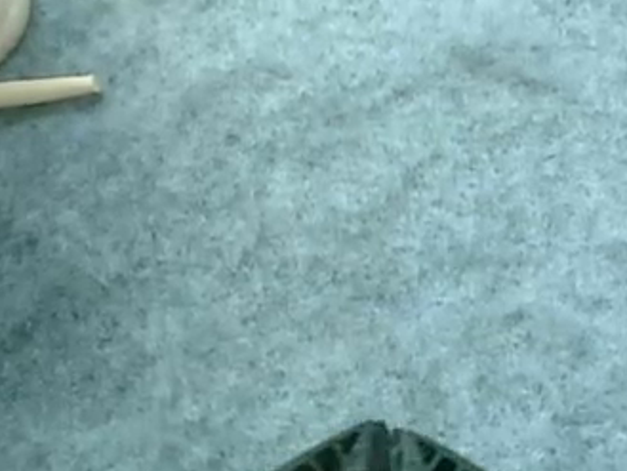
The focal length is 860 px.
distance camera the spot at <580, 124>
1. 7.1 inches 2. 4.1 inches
1
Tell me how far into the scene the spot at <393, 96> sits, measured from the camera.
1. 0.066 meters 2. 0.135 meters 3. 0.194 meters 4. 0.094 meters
3
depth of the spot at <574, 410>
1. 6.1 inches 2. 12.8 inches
1
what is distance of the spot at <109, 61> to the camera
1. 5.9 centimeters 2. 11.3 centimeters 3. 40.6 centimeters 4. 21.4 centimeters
4
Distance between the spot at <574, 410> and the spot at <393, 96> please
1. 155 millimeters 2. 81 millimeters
2
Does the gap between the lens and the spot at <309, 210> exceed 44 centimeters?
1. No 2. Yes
1
